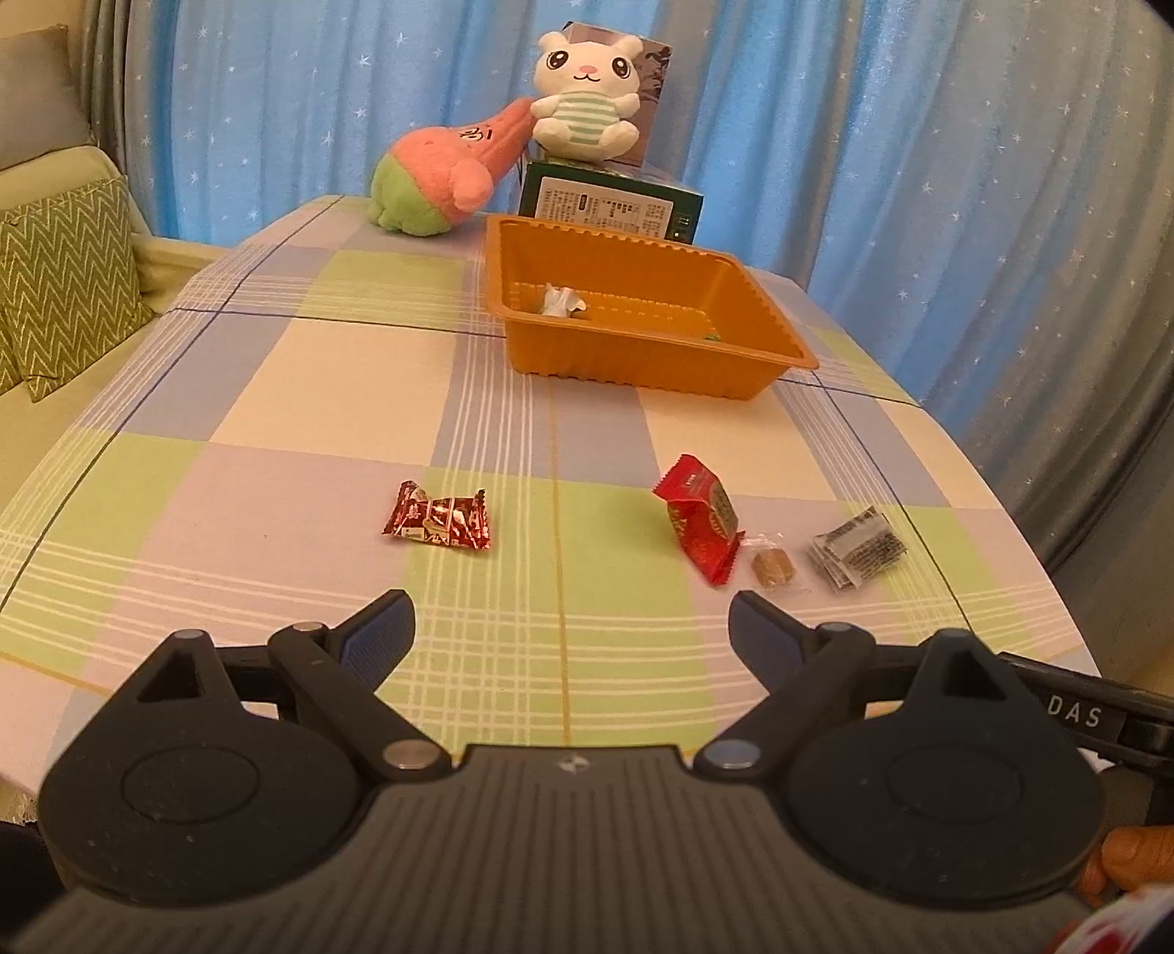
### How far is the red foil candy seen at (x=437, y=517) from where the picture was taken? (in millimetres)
272

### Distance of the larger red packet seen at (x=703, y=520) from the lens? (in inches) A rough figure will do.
11

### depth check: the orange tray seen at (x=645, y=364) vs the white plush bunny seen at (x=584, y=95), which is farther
white plush bunny

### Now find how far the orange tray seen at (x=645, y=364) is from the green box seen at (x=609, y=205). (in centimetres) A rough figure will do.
25

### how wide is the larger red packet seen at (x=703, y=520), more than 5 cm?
no

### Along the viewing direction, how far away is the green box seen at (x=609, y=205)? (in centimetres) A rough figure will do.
56

